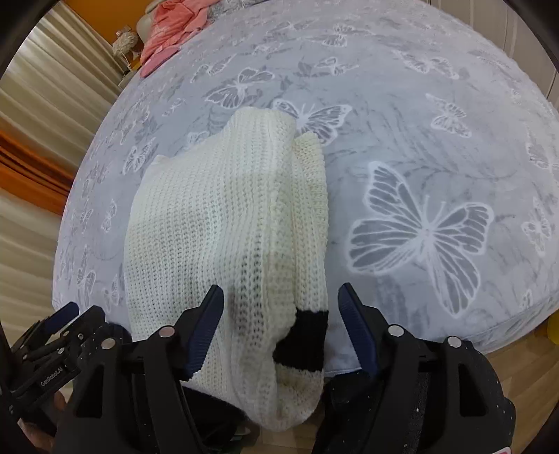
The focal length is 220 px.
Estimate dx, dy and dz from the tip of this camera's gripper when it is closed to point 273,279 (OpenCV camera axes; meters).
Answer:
(-0.005, -0.013, -0.016)

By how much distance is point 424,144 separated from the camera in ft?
0.600

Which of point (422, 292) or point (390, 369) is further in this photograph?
point (422, 292)

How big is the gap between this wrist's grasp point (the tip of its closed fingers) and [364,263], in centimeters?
8.3

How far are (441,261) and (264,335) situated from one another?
0.156 metres

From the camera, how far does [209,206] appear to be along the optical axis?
0.458 feet

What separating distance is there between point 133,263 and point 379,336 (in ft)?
0.561

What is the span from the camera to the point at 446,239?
152mm

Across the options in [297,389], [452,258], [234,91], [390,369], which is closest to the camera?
[390,369]

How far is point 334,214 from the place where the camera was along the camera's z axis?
0.196 m

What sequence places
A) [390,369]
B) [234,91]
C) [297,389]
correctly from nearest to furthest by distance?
[390,369] → [297,389] → [234,91]

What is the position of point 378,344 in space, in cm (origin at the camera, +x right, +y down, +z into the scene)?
(3.6, 4.1, 6.7)

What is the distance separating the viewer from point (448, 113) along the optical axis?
18.0 centimetres

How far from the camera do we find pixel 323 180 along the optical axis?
0.564 feet

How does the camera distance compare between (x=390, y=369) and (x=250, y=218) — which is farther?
(x=250, y=218)

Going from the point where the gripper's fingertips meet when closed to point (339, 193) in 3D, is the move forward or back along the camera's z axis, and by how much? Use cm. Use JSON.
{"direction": "forward", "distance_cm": 7.1}

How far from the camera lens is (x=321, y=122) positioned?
0.235m

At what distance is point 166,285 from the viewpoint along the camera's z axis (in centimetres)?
13.6

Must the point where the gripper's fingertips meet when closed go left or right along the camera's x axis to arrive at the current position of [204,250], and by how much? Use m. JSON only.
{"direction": "left", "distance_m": 0.050}

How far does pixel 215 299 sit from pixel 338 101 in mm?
270

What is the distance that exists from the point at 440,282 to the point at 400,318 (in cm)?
4.6

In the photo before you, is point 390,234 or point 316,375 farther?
point 390,234

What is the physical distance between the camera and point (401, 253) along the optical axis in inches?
6.47

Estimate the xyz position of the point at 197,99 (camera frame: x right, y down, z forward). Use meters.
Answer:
(-0.169, -0.276, 0.355)

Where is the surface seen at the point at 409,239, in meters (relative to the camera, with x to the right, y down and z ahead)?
(0.112, 0.004, 0.165)

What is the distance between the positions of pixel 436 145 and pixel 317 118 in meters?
0.148

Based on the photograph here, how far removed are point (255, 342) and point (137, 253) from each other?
4.46 inches
